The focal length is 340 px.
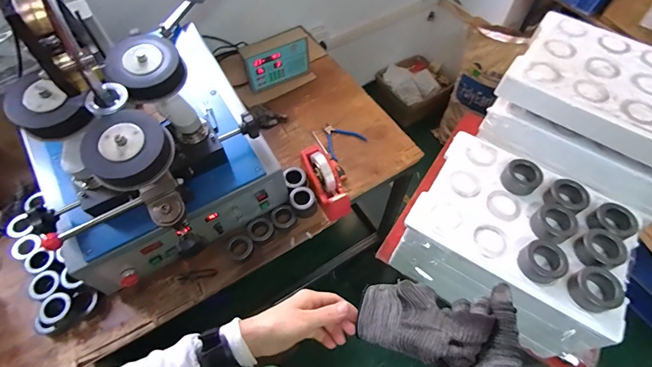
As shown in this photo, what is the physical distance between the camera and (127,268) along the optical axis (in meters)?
0.785

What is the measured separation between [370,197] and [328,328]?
113.1 cm

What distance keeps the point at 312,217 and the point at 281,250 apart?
4.82 inches

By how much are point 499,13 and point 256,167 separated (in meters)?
1.511

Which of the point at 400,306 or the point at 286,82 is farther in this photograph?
the point at 286,82

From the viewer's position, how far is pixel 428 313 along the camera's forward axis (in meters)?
0.361

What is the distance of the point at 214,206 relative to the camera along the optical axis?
79.8 centimetres

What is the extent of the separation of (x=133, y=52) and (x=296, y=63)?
2.021 feet

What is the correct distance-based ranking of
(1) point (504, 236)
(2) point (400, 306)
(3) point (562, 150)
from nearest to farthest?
(2) point (400, 306) → (1) point (504, 236) → (3) point (562, 150)

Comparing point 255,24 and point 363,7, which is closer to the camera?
point 255,24

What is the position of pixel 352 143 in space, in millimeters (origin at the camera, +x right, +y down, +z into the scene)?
(86, -127, 1081)

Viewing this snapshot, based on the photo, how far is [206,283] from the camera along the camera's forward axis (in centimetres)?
86.0

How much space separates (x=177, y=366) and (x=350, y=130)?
2.830 ft

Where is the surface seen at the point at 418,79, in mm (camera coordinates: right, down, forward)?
(500, -564, 1842)

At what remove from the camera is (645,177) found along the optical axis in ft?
2.155

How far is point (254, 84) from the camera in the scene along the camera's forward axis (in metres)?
1.165

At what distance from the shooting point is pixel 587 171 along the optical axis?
0.688m

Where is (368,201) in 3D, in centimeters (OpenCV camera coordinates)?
(19.7, 8.1, 158.3)

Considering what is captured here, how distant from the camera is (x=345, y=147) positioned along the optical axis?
1075 mm

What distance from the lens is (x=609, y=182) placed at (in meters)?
0.674

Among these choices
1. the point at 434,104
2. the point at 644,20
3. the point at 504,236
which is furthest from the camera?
the point at 434,104

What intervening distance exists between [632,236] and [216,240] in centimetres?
89.1

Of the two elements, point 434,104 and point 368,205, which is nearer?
point 368,205
